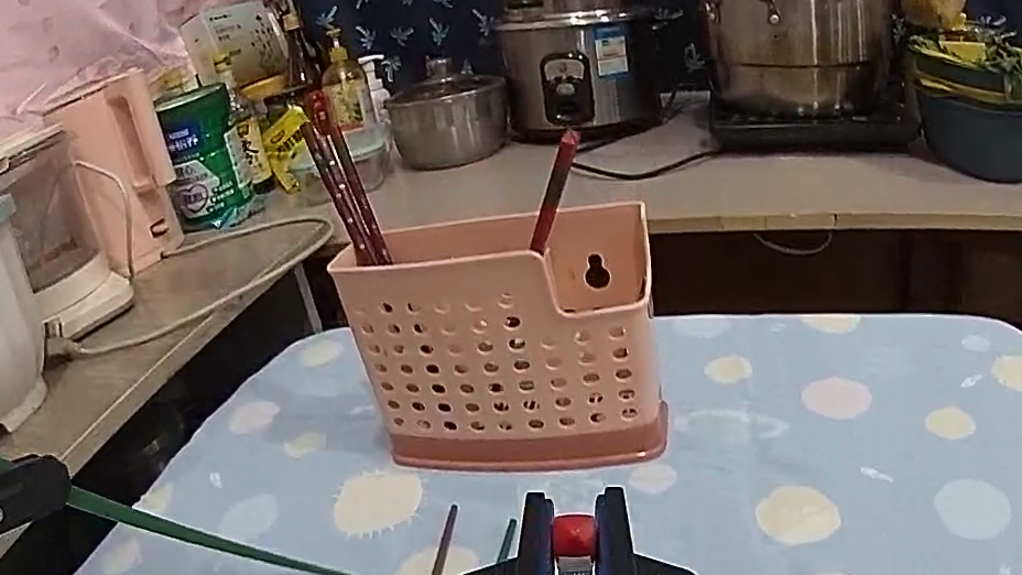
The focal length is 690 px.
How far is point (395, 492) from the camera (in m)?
0.42
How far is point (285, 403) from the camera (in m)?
0.54
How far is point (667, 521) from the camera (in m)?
0.37
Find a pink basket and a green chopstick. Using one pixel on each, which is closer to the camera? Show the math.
Pink basket: at (502, 355), depth ≈ 39.3 cm
Green chopstick: at (79, 499), depth ≈ 18.6 cm
Depths: 18.6 < 39.3
Closer to the camera: green chopstick
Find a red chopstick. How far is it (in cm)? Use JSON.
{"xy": [569, 141], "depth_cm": 31.1}
